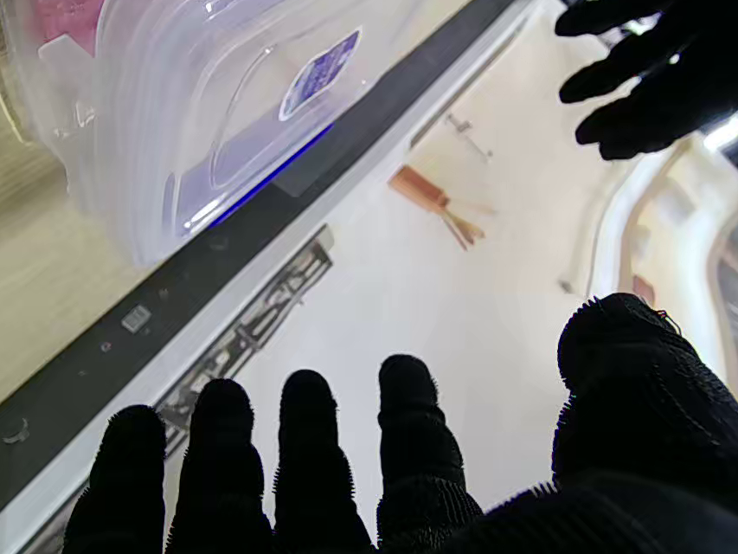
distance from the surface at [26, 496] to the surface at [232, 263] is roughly 11.1 in
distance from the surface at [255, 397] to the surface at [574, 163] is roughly 25.9 in
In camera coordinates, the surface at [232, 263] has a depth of 20.7 in.
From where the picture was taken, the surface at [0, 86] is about 6.3 in away.
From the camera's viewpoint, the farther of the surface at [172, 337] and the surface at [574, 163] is the surface at [574, 163].
